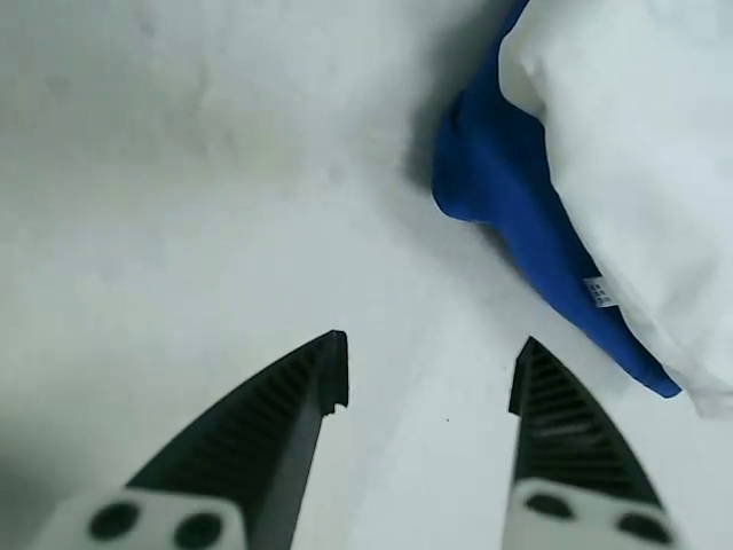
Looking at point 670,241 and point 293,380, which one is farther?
point 670,241

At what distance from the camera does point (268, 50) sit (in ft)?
0.64

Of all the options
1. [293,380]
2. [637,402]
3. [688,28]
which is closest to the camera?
[293,380]

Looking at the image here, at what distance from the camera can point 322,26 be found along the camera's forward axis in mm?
199

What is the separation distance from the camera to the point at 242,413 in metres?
0.10

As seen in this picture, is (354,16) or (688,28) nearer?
(688,28)

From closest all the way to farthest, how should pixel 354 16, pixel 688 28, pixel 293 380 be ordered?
pixel 293 380 → pixel 688 28 → pixel 354 16

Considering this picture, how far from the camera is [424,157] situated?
211mm

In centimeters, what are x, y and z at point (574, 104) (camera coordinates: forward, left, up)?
(15.4, -5.8, 5.1)

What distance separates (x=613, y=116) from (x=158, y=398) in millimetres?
189

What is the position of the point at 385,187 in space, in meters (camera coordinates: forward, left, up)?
(0.209, -0.003, 0.036)

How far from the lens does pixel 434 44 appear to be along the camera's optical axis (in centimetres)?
20.8

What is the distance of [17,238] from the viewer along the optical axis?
7.33 inches

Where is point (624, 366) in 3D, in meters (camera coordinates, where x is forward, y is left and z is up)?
(0.224, -0.106, -0.039)

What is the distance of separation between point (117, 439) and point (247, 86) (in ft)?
0.47

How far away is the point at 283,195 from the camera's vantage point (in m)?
0.20

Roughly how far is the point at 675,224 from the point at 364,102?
0.12m

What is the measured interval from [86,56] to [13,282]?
0.09 metres

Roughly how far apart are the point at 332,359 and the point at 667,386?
0.17 m

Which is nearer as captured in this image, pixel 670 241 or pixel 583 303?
pixel 670 241

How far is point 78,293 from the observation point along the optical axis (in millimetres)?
192

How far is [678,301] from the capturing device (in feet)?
0.58
